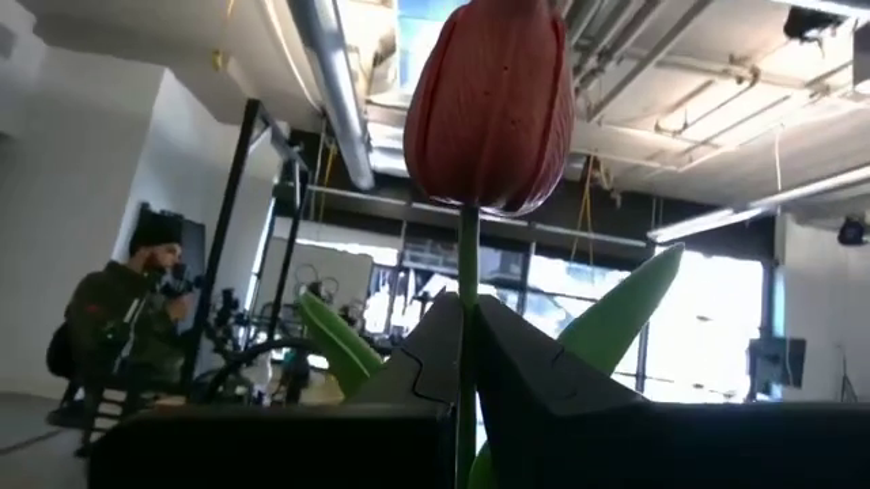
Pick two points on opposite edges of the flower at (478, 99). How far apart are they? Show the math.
Physical size ≈ 3.8 cm
Edge pixels: (416, 88), (574, 117)
Apparent size = √((574 - 416)² + (117 - 88)²) = 161 px
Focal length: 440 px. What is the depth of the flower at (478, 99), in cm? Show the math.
Distance = focal length · physical size / apparent size = 440 · 3.8 / 161 = 10.4 cm
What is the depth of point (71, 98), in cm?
342.2
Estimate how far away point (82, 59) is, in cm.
349.5
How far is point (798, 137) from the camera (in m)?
3.108
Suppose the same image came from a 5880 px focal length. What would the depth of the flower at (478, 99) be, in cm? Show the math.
Distance = focal length · physical size / apparent size = 5880 · 3.8 / 161 = 138.8 cm
